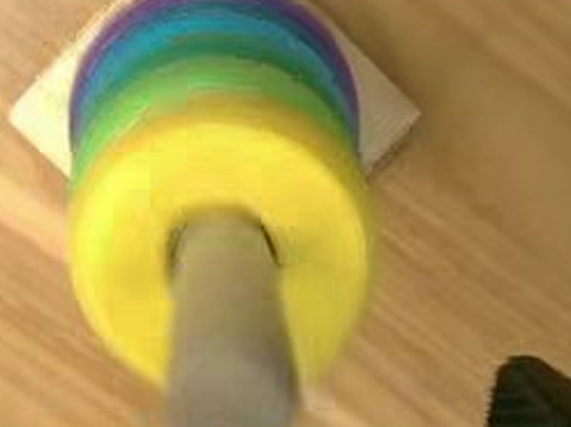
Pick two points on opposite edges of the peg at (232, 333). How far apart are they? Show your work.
Physical span ≈ 1.4 cm
Opposite edges: (172, 345), (286, 324)
Apparent span = √((286 − 172)² + (345 − 324)²) = 116 px
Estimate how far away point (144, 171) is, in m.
0.135
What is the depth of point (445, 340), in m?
0.281
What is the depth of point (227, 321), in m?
0.100
